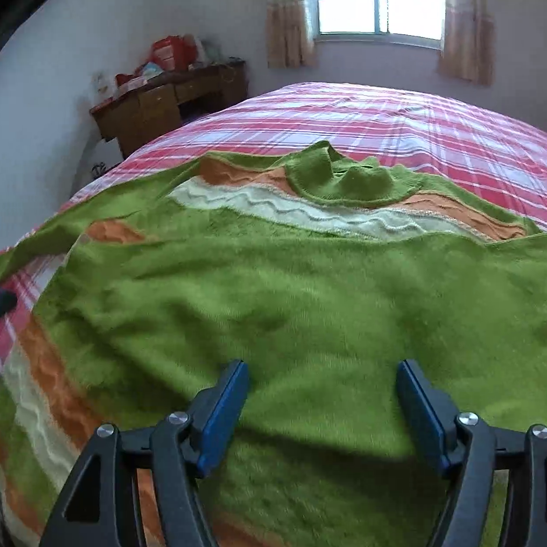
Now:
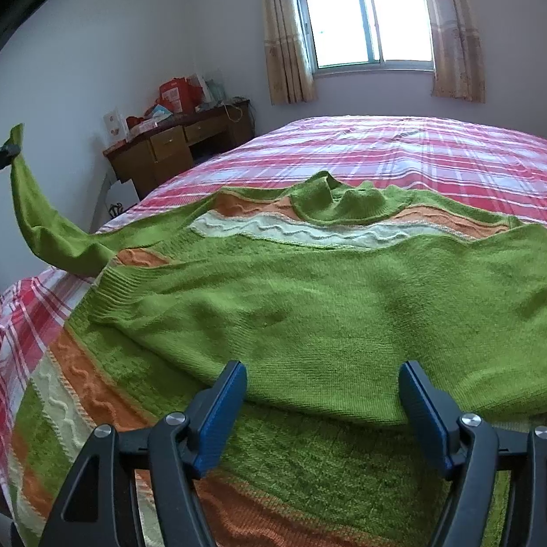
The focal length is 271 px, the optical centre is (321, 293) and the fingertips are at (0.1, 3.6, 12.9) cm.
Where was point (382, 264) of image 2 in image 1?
[393, 262]
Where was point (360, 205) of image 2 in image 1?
[366, 185]
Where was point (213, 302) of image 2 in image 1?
[195, 299]
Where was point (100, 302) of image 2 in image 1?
[68, 288]
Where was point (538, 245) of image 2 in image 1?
out of view
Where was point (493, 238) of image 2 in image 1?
[512, 243]
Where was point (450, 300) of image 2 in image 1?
[468, 317]
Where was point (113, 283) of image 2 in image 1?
[82, 265]
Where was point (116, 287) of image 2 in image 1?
[85, 270]
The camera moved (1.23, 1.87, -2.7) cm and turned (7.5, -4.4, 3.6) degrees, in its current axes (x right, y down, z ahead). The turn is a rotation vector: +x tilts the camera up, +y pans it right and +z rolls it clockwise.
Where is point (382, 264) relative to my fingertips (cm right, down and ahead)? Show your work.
Same point in image 1: (393, 262)
Lens distortion: small
With the camera's turn undone = (393, 262) rotated by (-7.5, 4.4, -3.6) degrees = (414, 292)
Disparity in x = 414 - 382 = 32 px
Pixels from centre = 414 - 321 = 93 px
Depth = (focal length * move right - pixels from centre * move ahead) / disparity = (271 * 1.23 - 93 * (-2.7)) / 32 = (333.33 - (-251.1)) / 32 = 584.43 / 32 = 18.3 cm
Right of the camera = (x - centre x) * depth / focal length = (382 - 321) * 18.3 / 271 = 4.1 cm
Down from the camera = (y - centre y) * depth / focal length = (264 - 293) * 18.3 / 271 = -2.0 cm
Offset = (right, down, depth) - fingertips = (4.1, -2.0, 18.3) - (0.1, 3.6, 12.9) = (4.0, -5.6, 5.4) cm
Between the fingers? no
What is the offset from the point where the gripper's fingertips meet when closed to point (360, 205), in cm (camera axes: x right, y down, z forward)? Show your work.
Same point in image 1: (366, 185)
Lens distortion: small
With the camera's turn undone = (366, 185) rotated by (-7.5, 4.4, -3.6) degrees = (380, 220)
Disparity in x = 380 - 360 = 20 px
Pixels from centre = 380 - 321 = 59 px
Depth = (focal length * move right - pixels from centre * move ahead) / disparity = (271 * 1.23 - 59 * (-2.7)) / 20 = (333.33 - (-159.3)) / 20 = 492.63 / 20 = 24.6 cm
Right of the camera: about 3.7 cm
Down from the camera: about -8.3 cm
Offset = (right, down, depth) - fingertips = (3.7, -8.3, 24.6) - (0.1, 3.6, 12.9) = (3.6, -11.9, 11.7) cm
Between the fingers? no
